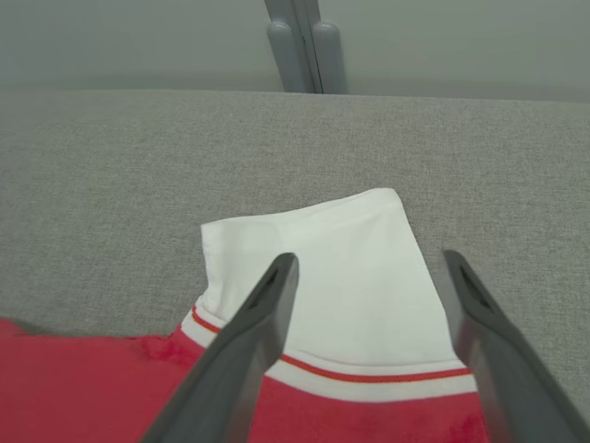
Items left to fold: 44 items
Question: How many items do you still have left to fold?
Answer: I have 44 items left to fold.

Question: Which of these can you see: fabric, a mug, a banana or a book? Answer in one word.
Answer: Fabric

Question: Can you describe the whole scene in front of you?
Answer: A red and white piece of fabric with striped trim lies on a grey, finely textured surface. My two grey gripper fingers reach in from the bottom of the view. Behind the surface is a plain pale grey background with grey upright parts near the top.

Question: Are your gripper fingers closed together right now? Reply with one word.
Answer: No

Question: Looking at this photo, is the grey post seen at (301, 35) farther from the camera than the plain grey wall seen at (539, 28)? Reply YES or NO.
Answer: YES

